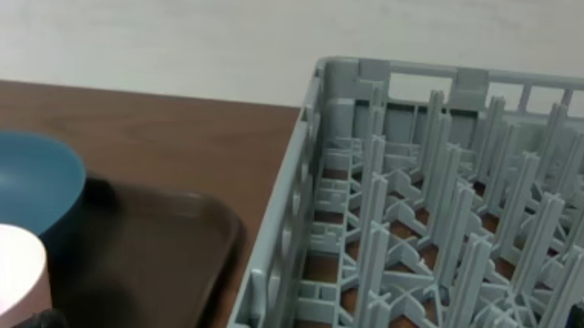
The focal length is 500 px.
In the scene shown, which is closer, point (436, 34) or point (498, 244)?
point (498, 244)

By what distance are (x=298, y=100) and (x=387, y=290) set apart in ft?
1.114

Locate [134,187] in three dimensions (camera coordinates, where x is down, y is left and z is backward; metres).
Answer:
(0.020, 0.133, -0.425)

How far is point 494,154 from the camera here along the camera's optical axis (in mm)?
456

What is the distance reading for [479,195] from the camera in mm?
456

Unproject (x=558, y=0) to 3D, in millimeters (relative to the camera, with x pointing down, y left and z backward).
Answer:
(-173, -283, -518)

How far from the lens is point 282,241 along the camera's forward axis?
0.850ft

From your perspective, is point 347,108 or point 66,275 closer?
point 66,275

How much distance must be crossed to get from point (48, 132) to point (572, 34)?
0.575 metres

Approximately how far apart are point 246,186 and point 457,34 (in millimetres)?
294

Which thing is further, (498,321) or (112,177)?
(112,177)

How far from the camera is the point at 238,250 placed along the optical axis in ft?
1.249

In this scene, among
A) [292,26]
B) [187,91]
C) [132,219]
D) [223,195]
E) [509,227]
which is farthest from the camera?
[187,91]

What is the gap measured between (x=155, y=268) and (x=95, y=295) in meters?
0.043

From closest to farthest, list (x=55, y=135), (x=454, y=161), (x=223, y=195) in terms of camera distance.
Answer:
(x=454, y=161) → (x=223, y=195) → (x=55, y=135)

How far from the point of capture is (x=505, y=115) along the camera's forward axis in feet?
1.558

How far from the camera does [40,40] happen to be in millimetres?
627

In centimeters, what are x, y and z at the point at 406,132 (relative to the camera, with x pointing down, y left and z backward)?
(-3.1, -11.4, -48.9)

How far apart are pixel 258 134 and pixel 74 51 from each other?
26.8cm

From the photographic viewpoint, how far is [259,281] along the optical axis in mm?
217

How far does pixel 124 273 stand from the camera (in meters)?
0.352

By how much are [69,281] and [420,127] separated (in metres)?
0.335

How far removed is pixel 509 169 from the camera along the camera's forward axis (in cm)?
44.7
